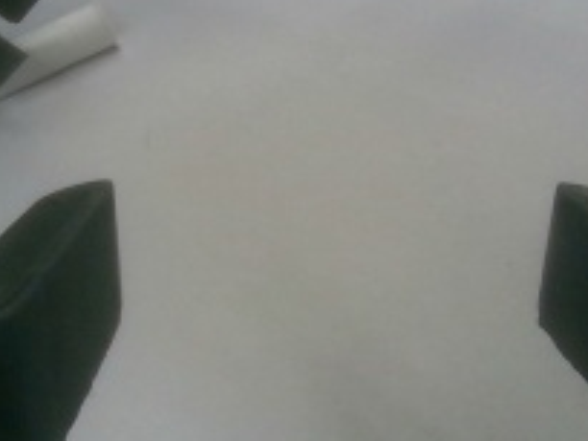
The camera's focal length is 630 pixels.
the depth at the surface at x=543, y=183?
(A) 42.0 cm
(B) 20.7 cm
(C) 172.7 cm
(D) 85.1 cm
B

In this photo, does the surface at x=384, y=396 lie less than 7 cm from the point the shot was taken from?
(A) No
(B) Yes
A

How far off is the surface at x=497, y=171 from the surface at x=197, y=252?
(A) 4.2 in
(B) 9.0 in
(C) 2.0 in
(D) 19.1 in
A

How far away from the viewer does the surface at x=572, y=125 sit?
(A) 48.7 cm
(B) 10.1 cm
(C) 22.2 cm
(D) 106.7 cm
C

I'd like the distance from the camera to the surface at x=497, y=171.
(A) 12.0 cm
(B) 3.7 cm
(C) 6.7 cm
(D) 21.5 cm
D

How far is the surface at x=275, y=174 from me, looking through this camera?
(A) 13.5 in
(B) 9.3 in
B

